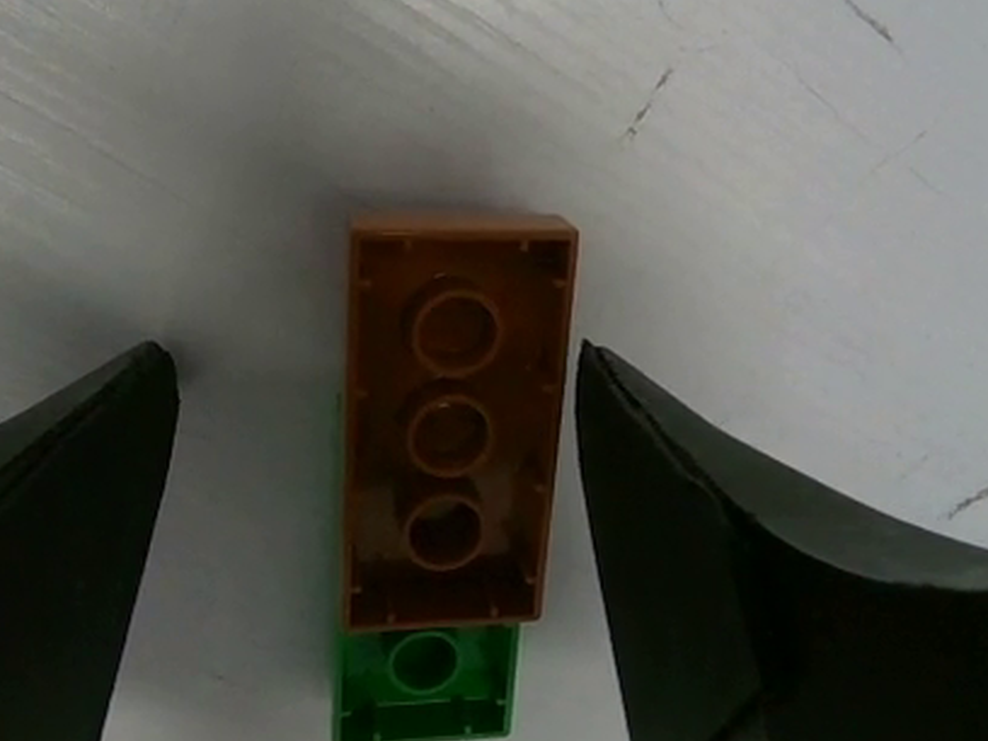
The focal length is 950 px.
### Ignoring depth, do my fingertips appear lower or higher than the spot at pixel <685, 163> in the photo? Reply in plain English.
In the photo, the fingertips appear lower than the spot at pixel <685, 163>.

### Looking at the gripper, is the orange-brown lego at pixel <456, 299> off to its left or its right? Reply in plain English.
To line up with the orange-brown lego at pixel <456, 299>, the gripper must shift right.

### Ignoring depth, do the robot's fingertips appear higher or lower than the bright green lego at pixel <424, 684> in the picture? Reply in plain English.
In the picture, the robot's fingertips appear higher than the bright green lego at pixel <424, 684>.

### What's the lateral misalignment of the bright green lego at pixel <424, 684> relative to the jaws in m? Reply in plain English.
Compared with the fingertips, the bright green lego at pixel <424, 684> sits off to the side by 0.01 metres to the right.

